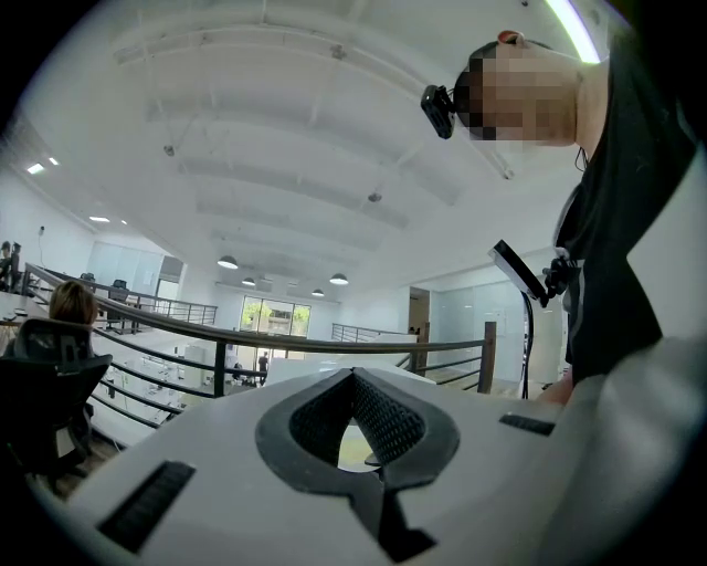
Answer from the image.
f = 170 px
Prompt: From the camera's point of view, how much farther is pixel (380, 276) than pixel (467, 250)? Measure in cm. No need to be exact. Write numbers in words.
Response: two hundred thirty centimetres

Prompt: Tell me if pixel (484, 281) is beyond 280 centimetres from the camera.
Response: yes

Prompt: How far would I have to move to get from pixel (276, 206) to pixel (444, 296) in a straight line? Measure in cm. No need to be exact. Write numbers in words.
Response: five hundred sixty-six centimetres

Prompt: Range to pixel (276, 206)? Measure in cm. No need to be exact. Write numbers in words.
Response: three hundred seventy-nine centimetres

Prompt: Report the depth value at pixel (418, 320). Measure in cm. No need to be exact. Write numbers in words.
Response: five hundred fifty-seven centimetres

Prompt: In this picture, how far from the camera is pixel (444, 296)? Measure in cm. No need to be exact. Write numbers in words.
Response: five hundred eleven centimetres

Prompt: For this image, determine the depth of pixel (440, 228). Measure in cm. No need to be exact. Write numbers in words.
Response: three hundred thirty centimetres

